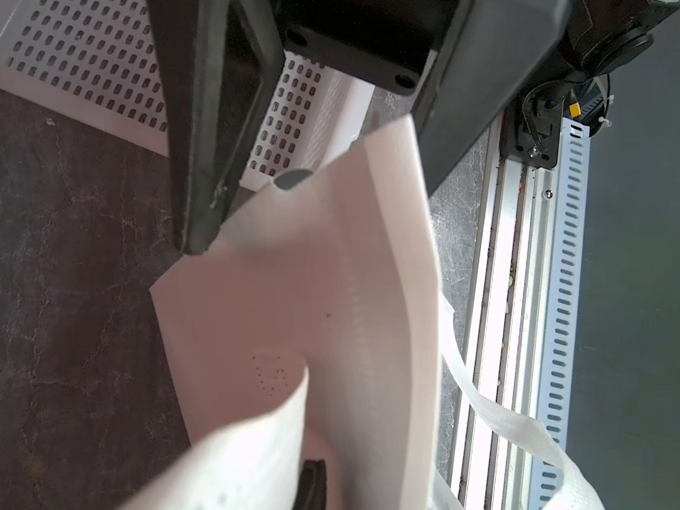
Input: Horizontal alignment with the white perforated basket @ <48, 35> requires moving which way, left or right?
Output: left
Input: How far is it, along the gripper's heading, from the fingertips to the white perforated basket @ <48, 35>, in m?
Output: ~0.308m
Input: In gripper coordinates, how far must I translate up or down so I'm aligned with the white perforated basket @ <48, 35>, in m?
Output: up by 0.130m
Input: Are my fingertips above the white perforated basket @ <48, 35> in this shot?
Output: no
